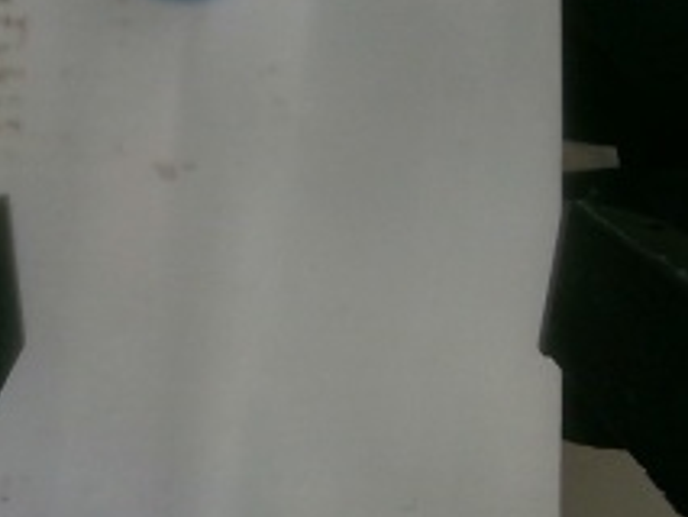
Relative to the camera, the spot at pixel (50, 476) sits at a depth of 26.6 cm.
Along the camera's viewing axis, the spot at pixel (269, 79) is 28.5 cm out.
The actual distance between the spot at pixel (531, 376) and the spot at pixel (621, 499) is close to 81.6 cm.
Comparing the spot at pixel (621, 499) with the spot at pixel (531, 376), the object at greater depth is the spot at pixel (621, 499).
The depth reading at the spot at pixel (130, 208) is 27.3 cm.
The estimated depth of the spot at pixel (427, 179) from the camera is 29.7 cm.
